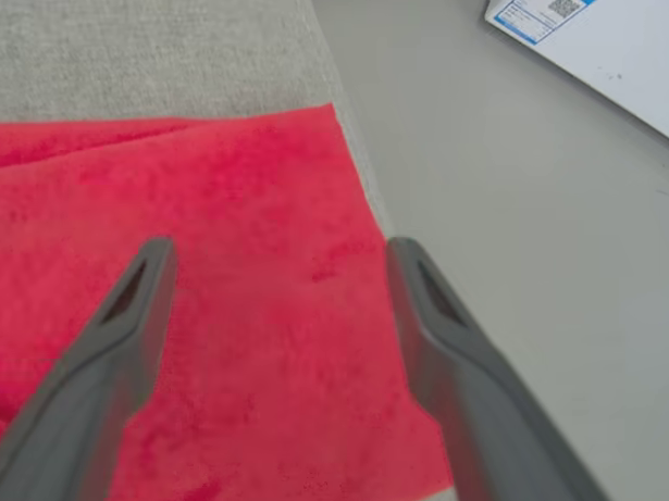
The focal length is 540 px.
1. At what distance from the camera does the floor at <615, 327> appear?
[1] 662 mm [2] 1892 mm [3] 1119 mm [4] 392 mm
1
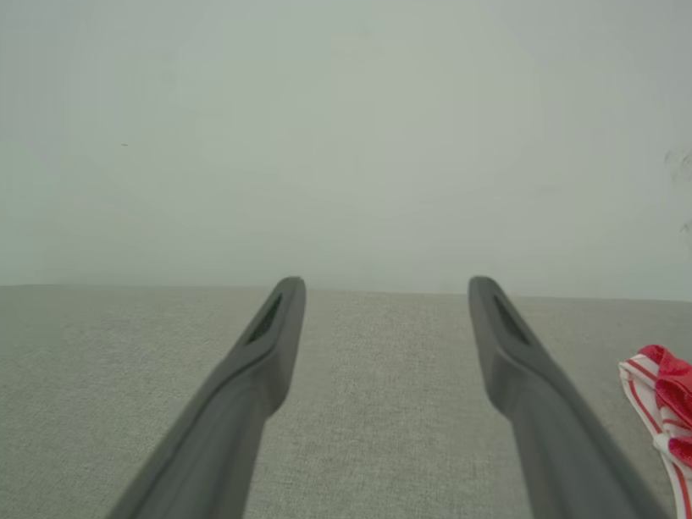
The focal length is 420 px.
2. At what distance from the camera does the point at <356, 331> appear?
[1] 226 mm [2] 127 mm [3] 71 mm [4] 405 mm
4
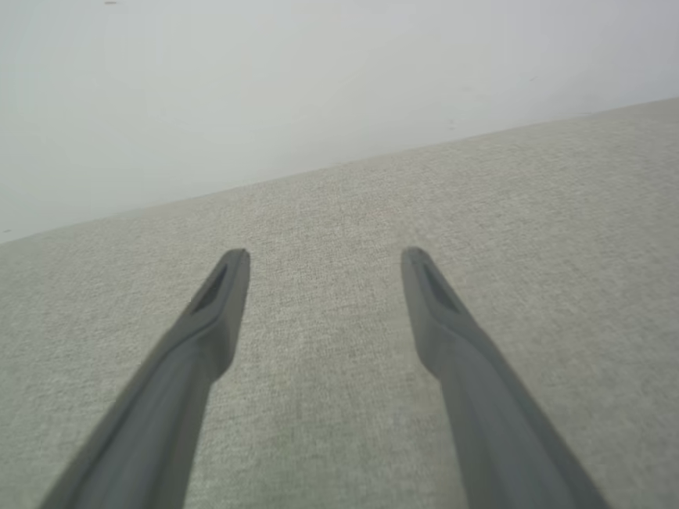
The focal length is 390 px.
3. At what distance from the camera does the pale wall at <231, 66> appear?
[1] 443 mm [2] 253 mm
1
